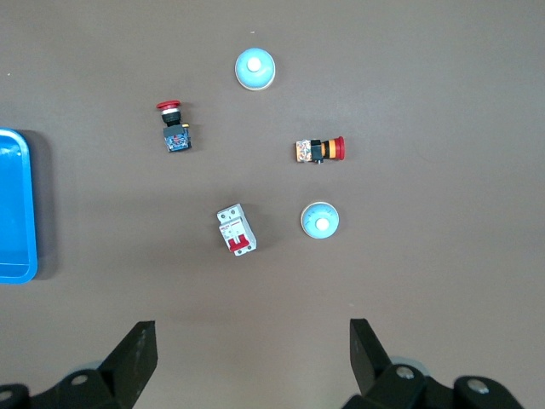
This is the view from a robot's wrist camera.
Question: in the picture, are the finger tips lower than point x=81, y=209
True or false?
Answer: True

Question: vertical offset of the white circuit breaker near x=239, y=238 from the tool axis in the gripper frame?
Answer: 1.2 in down

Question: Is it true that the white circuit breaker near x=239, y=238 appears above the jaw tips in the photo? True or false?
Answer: True

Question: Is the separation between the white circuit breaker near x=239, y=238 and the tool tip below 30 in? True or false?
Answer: True

